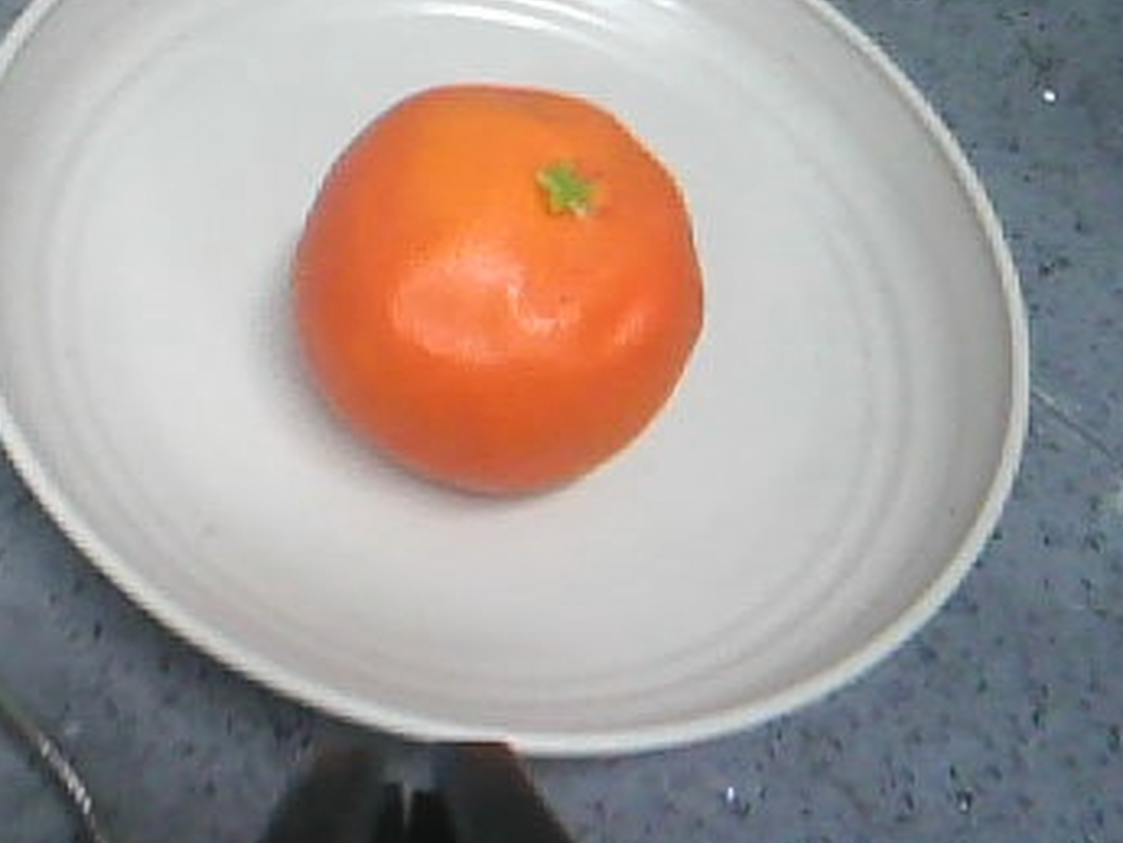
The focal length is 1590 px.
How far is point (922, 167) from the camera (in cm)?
32.9
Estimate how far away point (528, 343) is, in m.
0.252
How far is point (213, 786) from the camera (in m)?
0.261
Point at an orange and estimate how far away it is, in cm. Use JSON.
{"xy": [493, 258], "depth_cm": 25.2}
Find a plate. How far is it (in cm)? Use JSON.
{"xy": [161, 115], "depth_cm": 31.9}
